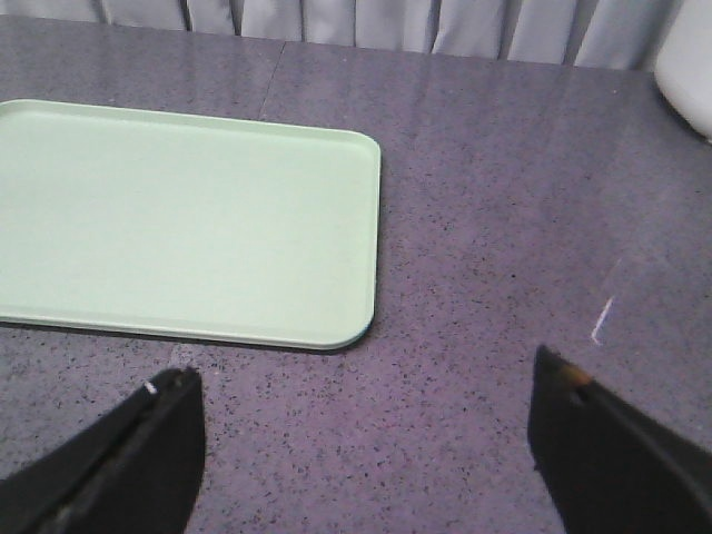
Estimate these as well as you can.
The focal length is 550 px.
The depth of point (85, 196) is 45 cm.
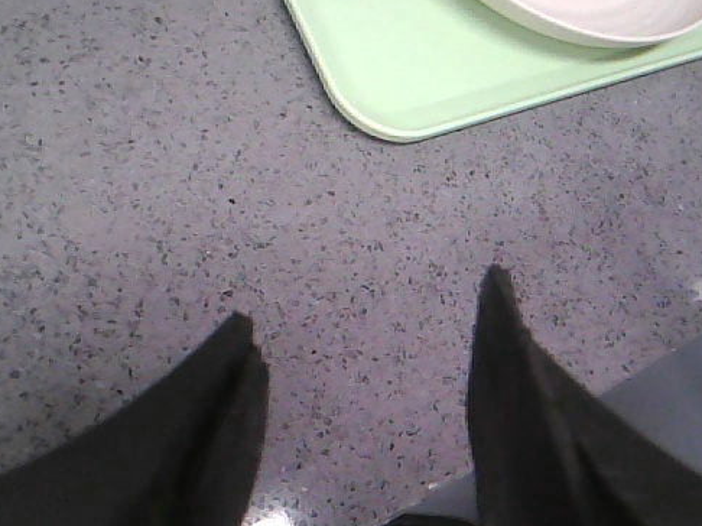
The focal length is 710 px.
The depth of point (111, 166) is 27 cm.
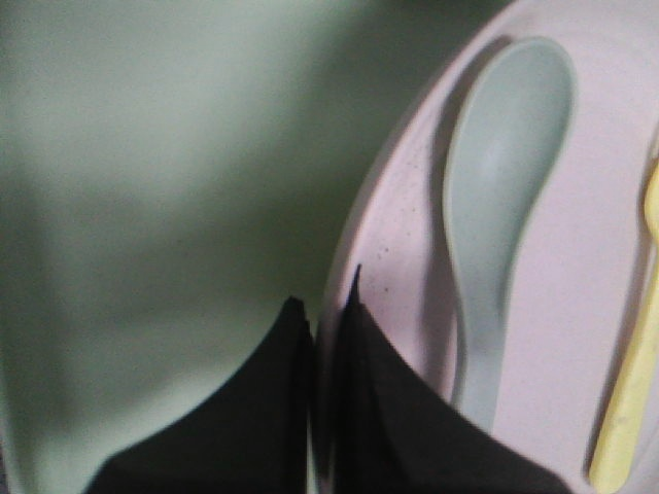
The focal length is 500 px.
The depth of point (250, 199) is 17 cm.
